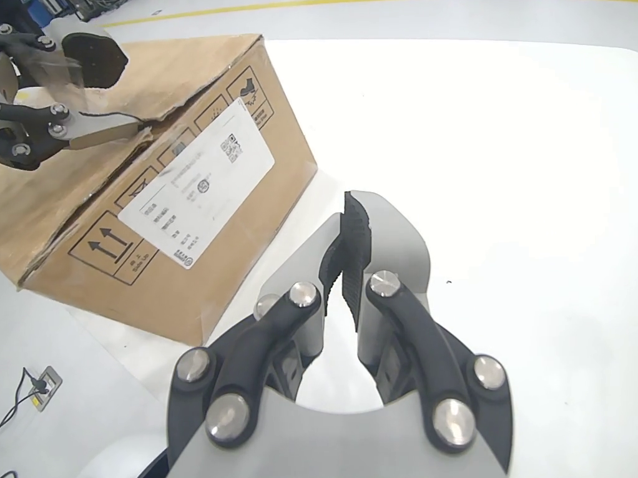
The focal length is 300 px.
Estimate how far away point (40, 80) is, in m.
0.191
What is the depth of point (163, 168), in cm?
20.5
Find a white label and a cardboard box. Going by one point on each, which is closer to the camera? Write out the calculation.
White label: at (185, 206), depth ≈ 22.6 cm
Cardboard box: at (49, 225), depth ≈ 16.7 cm
Comparison: 16.7 < 22.6
Answer: cardboard box
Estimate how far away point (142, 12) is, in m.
3.236
